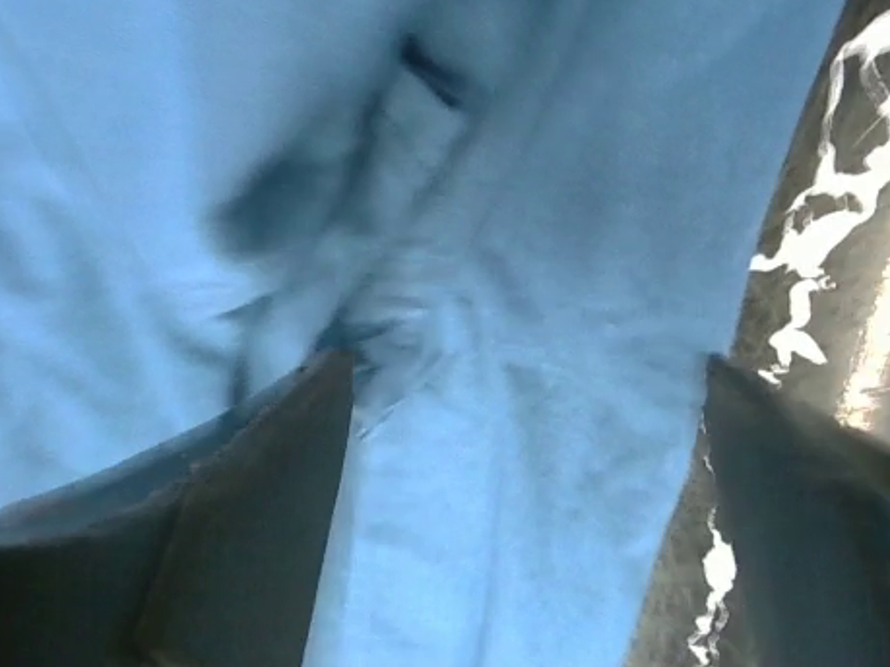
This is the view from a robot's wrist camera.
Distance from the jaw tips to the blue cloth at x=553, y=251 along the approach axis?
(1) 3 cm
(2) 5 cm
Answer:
1
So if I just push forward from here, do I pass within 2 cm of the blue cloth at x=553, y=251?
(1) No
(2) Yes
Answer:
2
